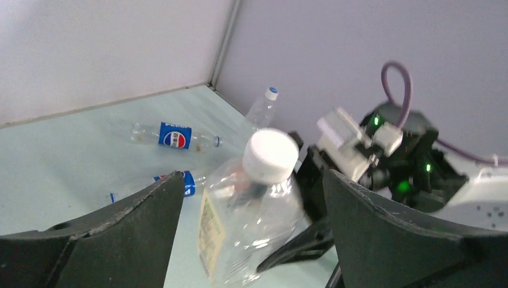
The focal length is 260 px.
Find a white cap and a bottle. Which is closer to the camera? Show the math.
White cap: pixel (270, 154), depth ≈ 18.9 cm
Bottle: pixel (172, 135), depth ≈ 63.7 cm
Compare the depths: 18.9 < 63.7
Closer to the camera: white cap
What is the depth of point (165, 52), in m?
0.77
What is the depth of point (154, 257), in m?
0.11
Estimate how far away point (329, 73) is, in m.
0.78
